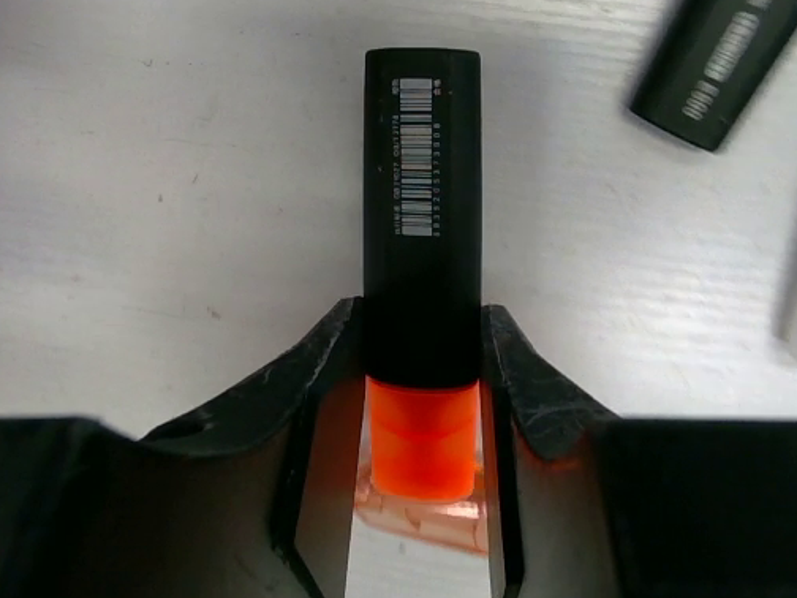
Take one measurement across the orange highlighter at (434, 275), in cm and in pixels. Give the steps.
Physical size ≈ 2.5 cm
Edge pixels: (364, 275), (479, 275)
Size in pixels = 479 - 364 = 115 px
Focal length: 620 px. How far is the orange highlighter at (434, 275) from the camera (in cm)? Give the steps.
Distance = focal length * physical size / size in pixels = 620 * 2.5 / 115 = 13.5 cm
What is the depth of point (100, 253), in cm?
16.9
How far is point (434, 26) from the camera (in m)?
0.14
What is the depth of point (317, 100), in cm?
15.2
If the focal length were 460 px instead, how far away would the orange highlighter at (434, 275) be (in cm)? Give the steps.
Distance = focal length * physical size / size in pixels = 460 * 2.5 / 115 = 10.0 cm
